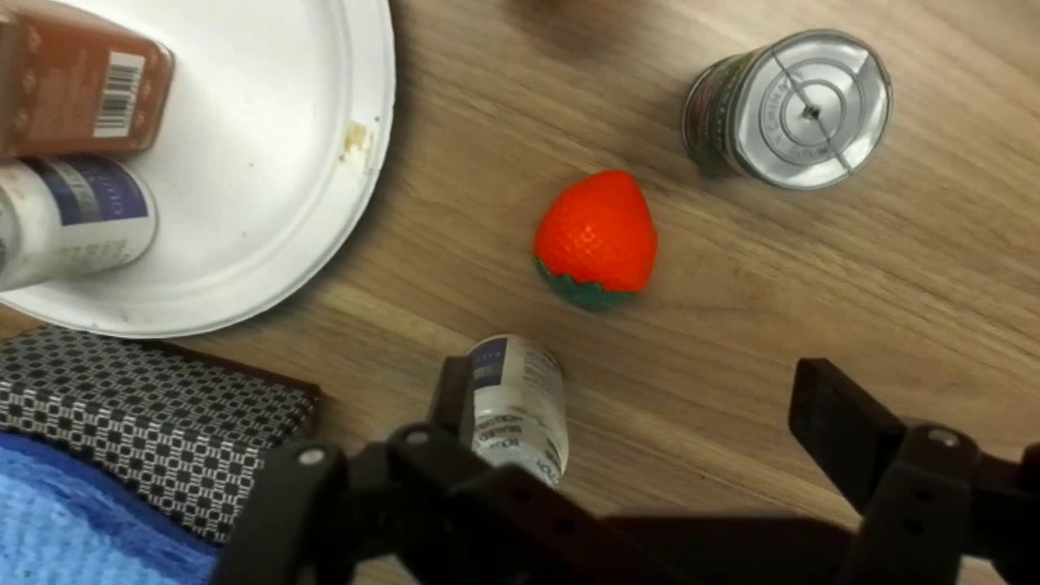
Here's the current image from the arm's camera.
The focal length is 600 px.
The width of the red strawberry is 4.5 cm.
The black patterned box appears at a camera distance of 21.5 cm.
